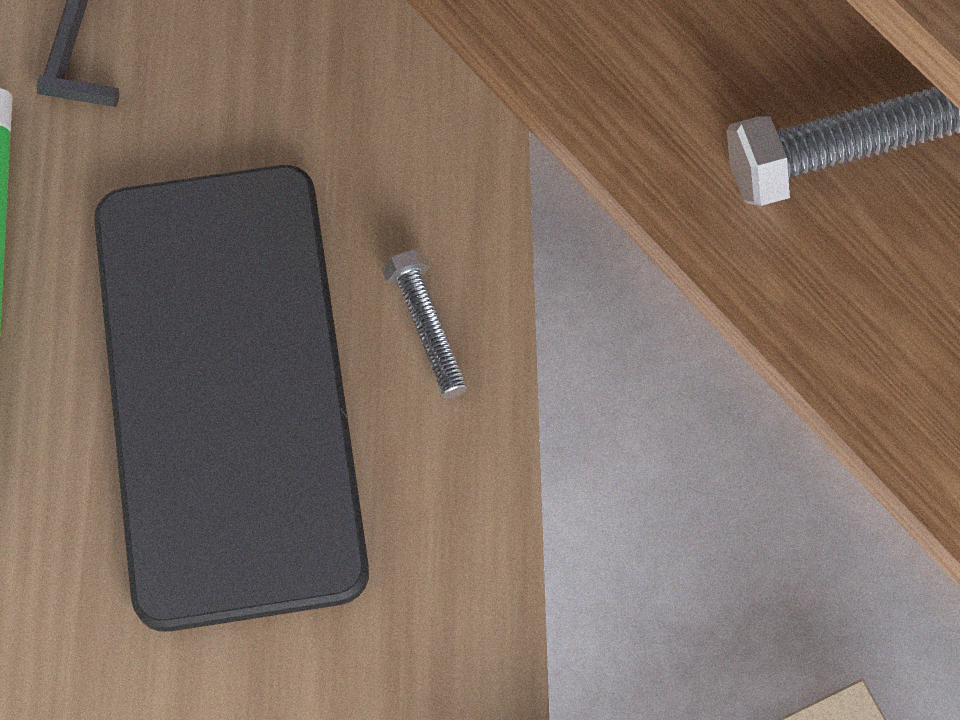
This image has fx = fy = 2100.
How wide does the phone measure? Reply in plain English.
I'd put it at 2.7 in.
Depth of the phone from the viewer? Reply in plain English.
I'd say 24.6 in.
Distance of the bolt @ <425, 318> from the lens? Reply in plain English.
It's about 24.9 in away.
